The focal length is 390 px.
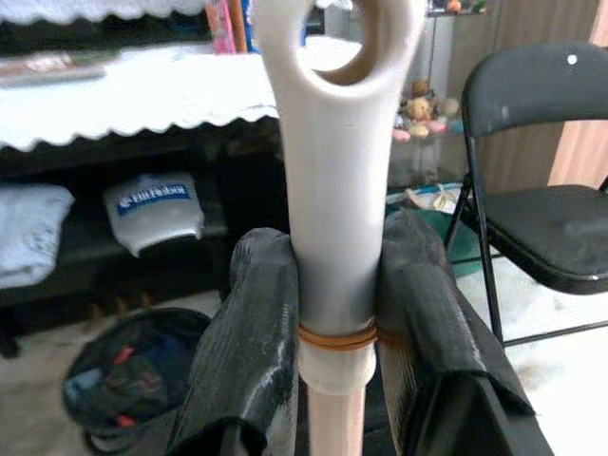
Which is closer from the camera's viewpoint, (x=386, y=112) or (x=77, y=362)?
(x=386, y=112)

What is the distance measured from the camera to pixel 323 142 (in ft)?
0.223

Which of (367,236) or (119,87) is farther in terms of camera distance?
(119,87)

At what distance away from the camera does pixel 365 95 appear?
61 millimetres

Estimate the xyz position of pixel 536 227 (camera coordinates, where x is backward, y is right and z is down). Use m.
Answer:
(-0.832, 0.496, 0.006)

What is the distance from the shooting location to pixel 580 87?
889mm

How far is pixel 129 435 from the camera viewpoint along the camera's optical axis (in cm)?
65.7

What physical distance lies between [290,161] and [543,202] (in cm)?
101.7

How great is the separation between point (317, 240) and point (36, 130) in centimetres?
77.8

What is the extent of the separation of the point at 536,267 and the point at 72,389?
897mm

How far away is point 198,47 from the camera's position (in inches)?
35.16

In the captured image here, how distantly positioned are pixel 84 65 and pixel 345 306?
0.802m

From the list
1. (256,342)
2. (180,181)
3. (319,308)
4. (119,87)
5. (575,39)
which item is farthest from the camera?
(575,39)

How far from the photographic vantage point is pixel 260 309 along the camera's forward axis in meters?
0.064

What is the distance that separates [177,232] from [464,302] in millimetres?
746

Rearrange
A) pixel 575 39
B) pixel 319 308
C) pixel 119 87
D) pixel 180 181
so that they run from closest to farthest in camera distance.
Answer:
pixel 319 308 → pixel 119 87 → pixel 180 181 → pixel 575 39

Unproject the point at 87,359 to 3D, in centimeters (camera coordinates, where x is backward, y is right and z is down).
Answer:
(-74.5, -42.0, 26.0)

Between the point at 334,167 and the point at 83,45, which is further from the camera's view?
the point at 83,45

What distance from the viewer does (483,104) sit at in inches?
33.77

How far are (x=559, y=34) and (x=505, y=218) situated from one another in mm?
683

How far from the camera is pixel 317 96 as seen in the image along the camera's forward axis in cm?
6.2

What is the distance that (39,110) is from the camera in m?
0.668

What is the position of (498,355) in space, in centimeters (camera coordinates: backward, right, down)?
(-6.4, 3.2, 2.2)
